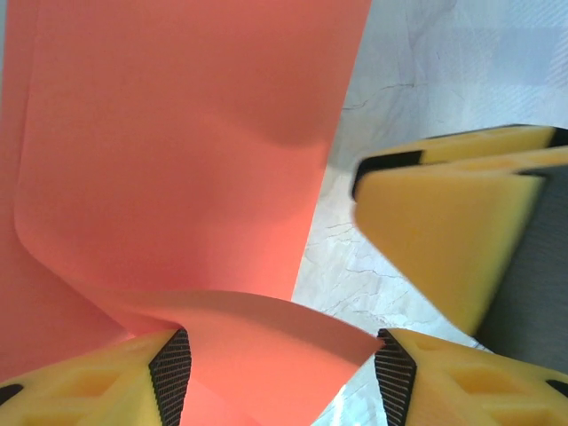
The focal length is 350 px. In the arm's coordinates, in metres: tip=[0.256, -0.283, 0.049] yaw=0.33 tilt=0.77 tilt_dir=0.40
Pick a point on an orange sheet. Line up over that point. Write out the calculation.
Orange sheet: pixel (182, 117)
Spot straight below the gripper: (269, 336)
Offset right in the picture ~ -0.004 m
Offset up in the picture ~ 0.057 m
Picture right, in the arm's axes = (cos(yaw), sin(yaw)) = (cos(0.33), sin(0.33)) = (0.946, 0.324)
Picture up, in the arm's axes = (-sin(yaw), cos(yaw)) = (-0.324, 0.946)
Move = offset right * picture right + offset up * picture up = -0.004 * (0.946, 0.324) + 0.057 * (-0.324, 0.946) = (-0.022, 0.053) m
Goal = tip + move = (0.256, -0.283) + (-0.022, 0.053) = (0.234, -0.230) m
Length of the move = sqrt((-0.022)**2 + 0.053**2) = 0.057 m
Lined up to begin with (within 0.02 m)? 0.057 >= 0.02, so no
